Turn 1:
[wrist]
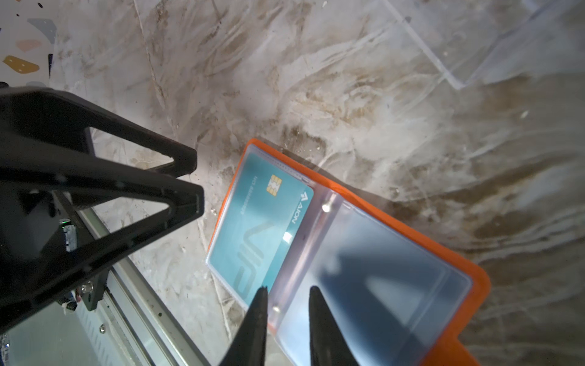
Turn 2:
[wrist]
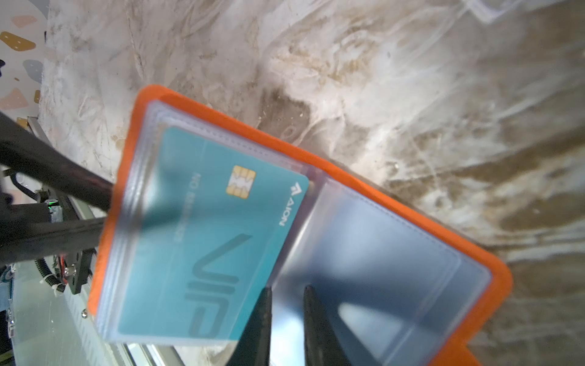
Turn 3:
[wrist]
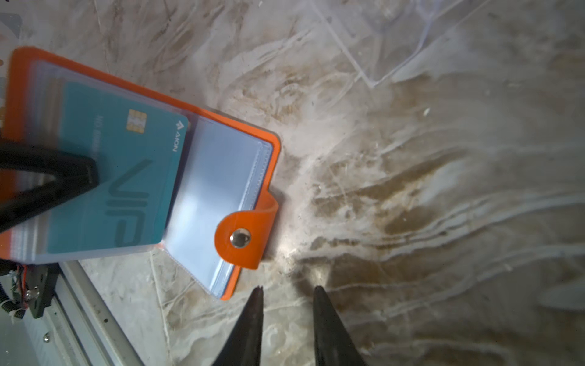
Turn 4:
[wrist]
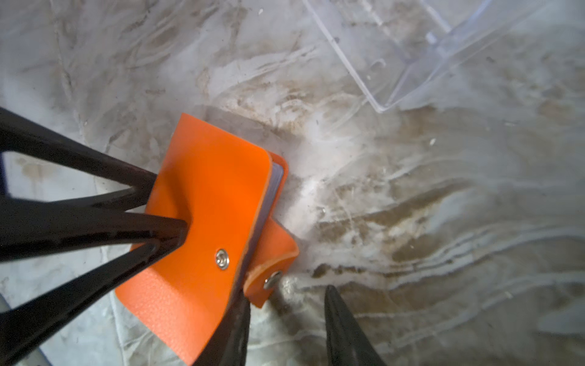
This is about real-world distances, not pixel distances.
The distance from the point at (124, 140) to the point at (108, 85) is 0.046 meters.
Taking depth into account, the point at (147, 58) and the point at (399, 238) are 0.192 meters apart.
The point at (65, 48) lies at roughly 0.175 meters from the camera.
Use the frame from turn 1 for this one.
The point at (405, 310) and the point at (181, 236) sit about 0.182 meters from each other.
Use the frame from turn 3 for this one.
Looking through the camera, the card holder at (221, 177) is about 0.129 meters away.
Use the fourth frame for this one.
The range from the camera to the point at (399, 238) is 0.091 meters.
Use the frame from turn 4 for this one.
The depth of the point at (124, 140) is 0.145 meters.
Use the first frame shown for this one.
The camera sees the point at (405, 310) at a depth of 0.092 meters.
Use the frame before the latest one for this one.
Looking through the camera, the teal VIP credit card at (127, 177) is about 0.122 meters away.
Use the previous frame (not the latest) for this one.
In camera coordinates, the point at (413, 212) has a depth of 0.088 meters.
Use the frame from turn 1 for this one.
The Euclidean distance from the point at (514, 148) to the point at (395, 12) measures 0.084 meters.
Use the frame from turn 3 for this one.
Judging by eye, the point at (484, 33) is 0.080 meters from the camera.
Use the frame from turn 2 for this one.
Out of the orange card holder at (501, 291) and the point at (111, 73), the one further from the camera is the point at (111, 73).
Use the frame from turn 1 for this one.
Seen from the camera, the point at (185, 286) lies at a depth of 0.188 meters.
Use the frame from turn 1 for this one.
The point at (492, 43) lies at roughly 0.090 meters from the camera.
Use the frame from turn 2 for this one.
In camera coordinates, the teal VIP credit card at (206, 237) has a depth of 0.079 meters.
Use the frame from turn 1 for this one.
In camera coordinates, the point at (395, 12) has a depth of 0.108 meters.
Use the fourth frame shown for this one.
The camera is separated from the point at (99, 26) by 0.164 meters.
